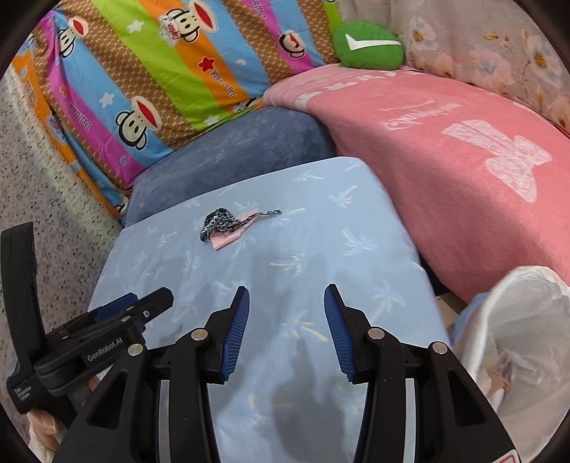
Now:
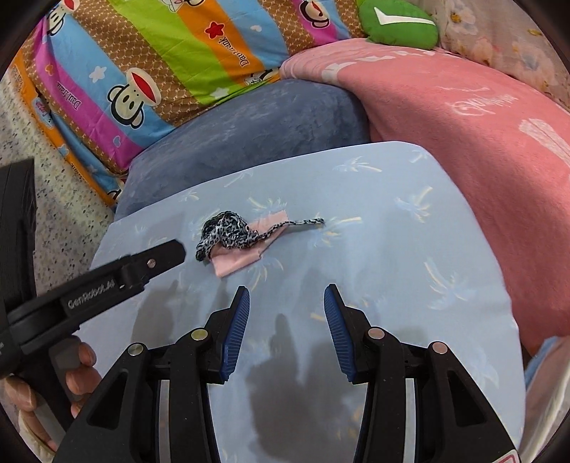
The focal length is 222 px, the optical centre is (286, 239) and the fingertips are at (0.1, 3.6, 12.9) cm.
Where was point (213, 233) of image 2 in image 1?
[212, 220]
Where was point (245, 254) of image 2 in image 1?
[232, 234]
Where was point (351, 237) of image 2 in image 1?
[297, 220]
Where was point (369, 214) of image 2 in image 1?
[310, 206]
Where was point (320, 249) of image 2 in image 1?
[277, 228]
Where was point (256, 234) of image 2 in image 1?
[239, 221]
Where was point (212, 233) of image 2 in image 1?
[211, 221]
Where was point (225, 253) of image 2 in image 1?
[219, 234]
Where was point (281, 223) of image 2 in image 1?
[254, 213]
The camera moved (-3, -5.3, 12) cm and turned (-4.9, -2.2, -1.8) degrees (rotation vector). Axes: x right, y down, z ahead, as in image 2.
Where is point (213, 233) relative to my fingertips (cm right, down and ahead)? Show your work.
Match in image 1: (212, 220)
Lens distortion: small
Without the rotation = (212, 220) rotated by (4.9, 2.2, 1.8) degrees = (222, 199)
Disparity in y = 199 − 233 = -34 px
Pixels from centre = 199 − 239 = -40 px
Depth = (focal length × move down − pixels from centre × move ahead) ÷ disparity = (222 × (-5.3) − (-40) × 12) ÷ (-34) = (-1176.6 − (-480)) ÷ (-34) = -696.6 ÷ (-34) = 20.5 cm
Right of the camera ≈ -7.1 cm
Down from the camera ≈ -0.6 cm
Offset = (right, down, depth) − fingertips = (-7.1, -0.6, 20.5) − (0.1, 3.6, 12.9) = (-7.2, -4.2, 7.6) cm
Between the fingers? no
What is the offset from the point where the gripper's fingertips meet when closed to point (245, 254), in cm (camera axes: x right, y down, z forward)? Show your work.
Match in image 1: (232, 234)
Lens distortion: small
Without the rotation = (232, 234) rotated by (4.9, 2.2, 1.8) degrees = (241, 213)
Disparity in y = 213 − 254 = -41 px
Pixels from centre = 213 − 239 = -26 px
Depth = (focal length × move down − pixels from centre × move ahead) ÷ disparity = (222 × (-5.3) − (-26) × 12) ÷ (-41) = (-1176.6 − (-312)) ÷ (-41) = -864.6 ÷ (-41) = 21.1 cm
Right of the camera = (x − centre x) × depth ÷ focal length = (245 − 286) × 21.1 ÷ 222 = -3.9 cm
Down from the camera = (y − centre y) × depth ÷ focal length = (254 − 239) × 21.1 ÷ 222 = 1.4 cm
Offset = (right, down, depth) − fingertips = (-3.9, 1.4, 21.1) − (0.1, 3.6, 12.9) = (-4.0, -2.2, 8.2) cm
Between the fingers? no
